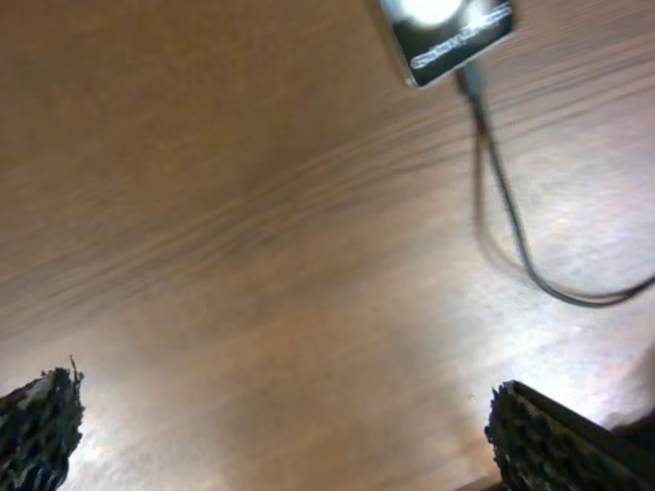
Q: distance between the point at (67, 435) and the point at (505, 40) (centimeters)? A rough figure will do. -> About 28 cm.
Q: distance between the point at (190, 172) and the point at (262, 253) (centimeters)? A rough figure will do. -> About 7 cm.
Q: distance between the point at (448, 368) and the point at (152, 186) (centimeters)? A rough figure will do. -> About 25 cm.
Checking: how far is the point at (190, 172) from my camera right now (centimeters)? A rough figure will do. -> 25 cm from the camera.
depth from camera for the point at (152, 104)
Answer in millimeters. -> About 227 mm from the camera.
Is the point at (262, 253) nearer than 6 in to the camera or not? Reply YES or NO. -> NO
